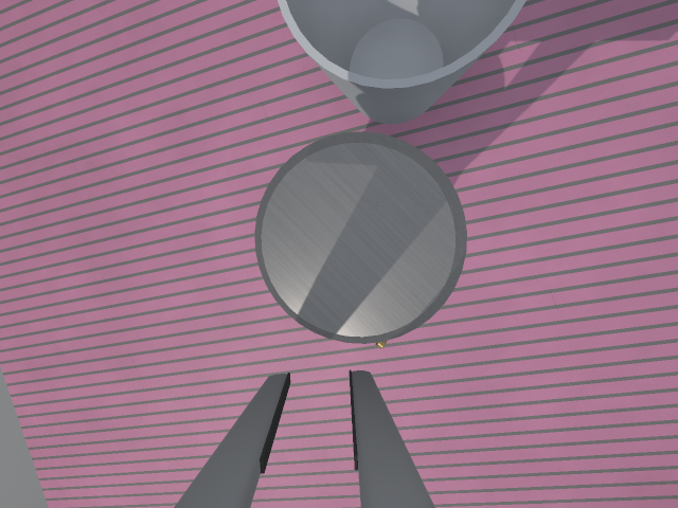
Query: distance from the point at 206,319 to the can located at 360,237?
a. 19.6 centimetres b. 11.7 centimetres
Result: a
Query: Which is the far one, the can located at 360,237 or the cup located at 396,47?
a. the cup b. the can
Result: a
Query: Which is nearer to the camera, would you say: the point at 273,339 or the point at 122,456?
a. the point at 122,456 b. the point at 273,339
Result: b
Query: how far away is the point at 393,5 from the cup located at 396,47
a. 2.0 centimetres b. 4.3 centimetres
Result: a
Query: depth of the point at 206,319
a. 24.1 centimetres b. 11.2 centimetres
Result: a
